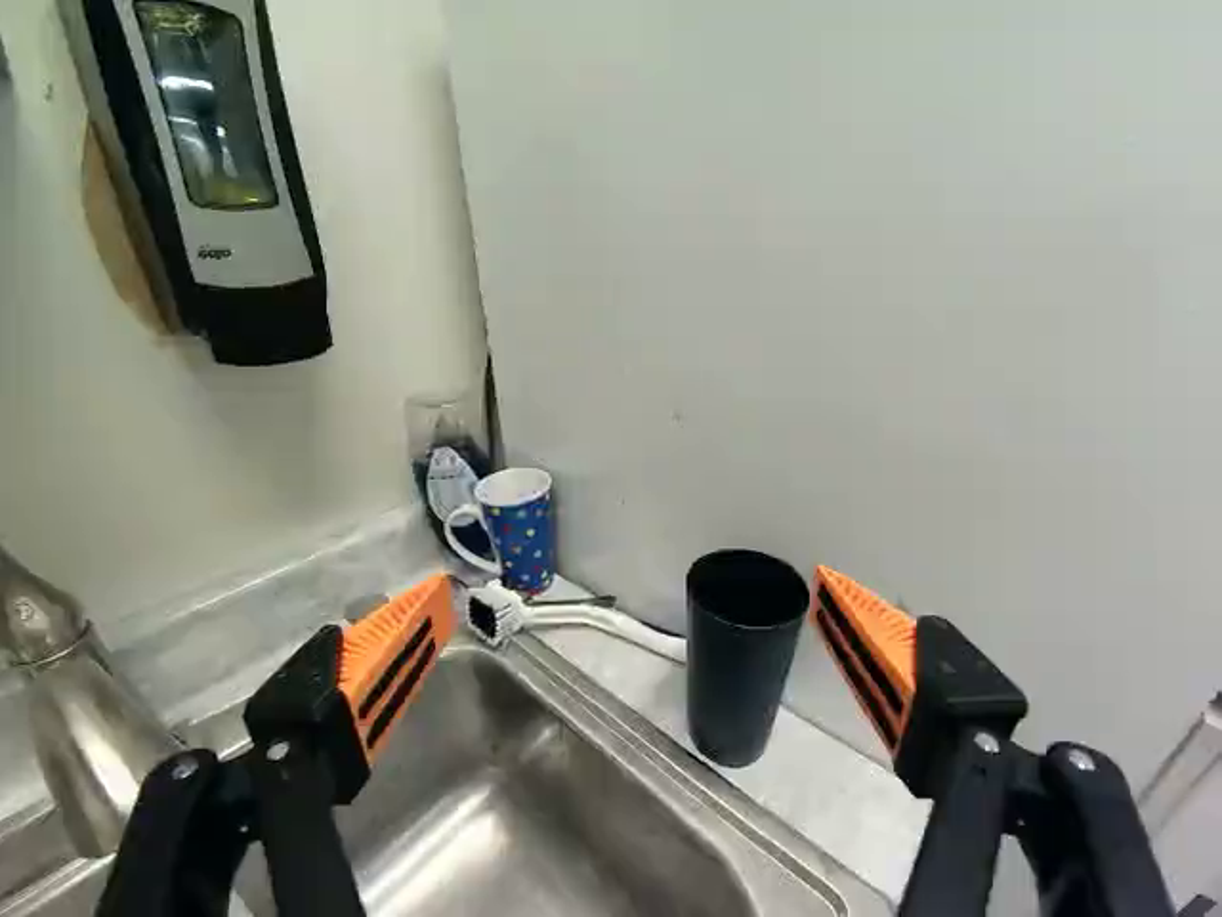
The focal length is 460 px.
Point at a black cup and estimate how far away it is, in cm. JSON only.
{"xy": [739, 660], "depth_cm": 32.0}
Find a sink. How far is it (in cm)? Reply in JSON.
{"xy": [518, 801], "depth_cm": 52.7}
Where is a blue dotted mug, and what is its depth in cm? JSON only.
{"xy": [522, 528], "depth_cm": 52.0}
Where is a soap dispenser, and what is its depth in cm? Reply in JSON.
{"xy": [228, 172], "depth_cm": 31.7}
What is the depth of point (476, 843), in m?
0.506
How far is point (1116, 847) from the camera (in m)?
0.081
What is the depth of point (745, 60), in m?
0.277
